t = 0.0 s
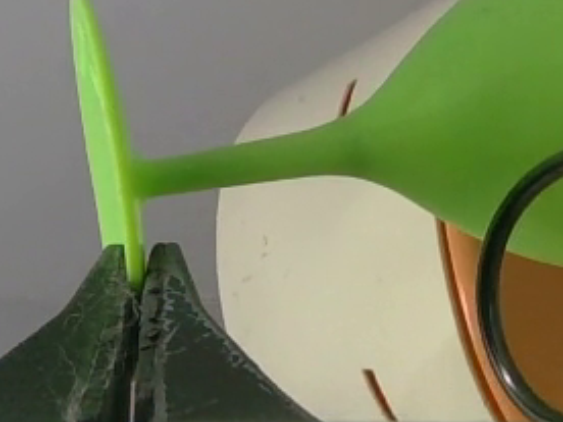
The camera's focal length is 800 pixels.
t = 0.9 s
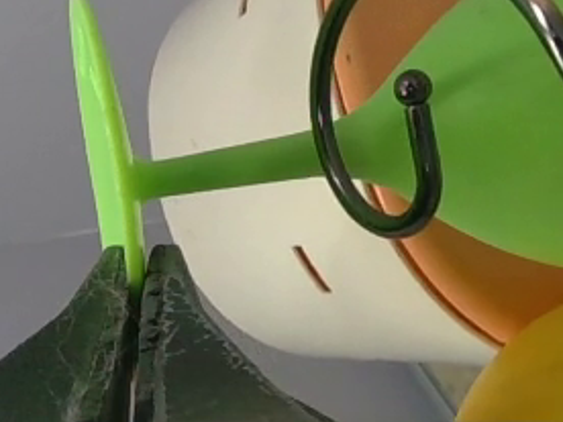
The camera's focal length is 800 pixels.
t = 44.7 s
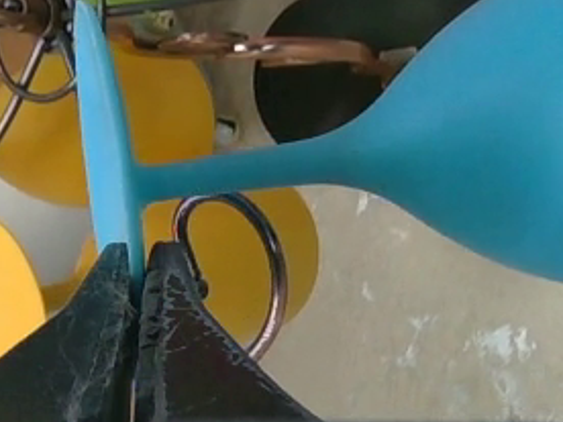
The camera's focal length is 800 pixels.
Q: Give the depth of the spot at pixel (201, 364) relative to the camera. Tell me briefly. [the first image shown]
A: 9.0 centimeters from the camera.
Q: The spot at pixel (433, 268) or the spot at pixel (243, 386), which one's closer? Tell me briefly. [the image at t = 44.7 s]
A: Should be the spot at pixel (243, 386).
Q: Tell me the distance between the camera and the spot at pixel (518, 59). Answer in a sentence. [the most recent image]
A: It's 15.4 centimeters away.
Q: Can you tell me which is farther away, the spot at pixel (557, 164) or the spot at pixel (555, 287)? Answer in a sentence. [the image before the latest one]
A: The farther one is the spot at pixel (555, 287).
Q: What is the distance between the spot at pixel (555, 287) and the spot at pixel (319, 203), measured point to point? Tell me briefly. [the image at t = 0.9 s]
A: Around 8.1 centimeters.
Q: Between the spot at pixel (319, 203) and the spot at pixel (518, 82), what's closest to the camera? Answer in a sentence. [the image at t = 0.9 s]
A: The spot at pixel (518, 82) sits closer.
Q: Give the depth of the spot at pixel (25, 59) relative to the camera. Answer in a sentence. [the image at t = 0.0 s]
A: The depth is 49.0 centimeters.
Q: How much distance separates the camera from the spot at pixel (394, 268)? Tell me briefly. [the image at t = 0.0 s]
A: Looks like 28.6 centimeters.
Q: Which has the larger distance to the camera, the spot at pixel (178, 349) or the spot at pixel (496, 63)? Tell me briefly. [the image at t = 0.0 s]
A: the spot at pixel (496, 63)
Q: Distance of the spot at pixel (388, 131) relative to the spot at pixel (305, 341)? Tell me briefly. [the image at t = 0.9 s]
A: ~24.3 centimeters
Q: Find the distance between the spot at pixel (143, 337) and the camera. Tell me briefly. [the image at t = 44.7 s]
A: 10.0 centimeters, roughly.
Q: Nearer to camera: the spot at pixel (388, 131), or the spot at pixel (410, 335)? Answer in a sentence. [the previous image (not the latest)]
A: That's the spot at pixel (388, 131).
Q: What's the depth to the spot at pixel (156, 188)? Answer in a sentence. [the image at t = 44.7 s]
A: It's about 14.0 centimeters away.
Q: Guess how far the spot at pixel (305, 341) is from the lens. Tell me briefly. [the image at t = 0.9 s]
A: Roughly 38.7 centimeters.
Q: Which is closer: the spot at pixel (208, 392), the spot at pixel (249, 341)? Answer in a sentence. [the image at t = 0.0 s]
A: The spot at pixel (208, 392) is in front.
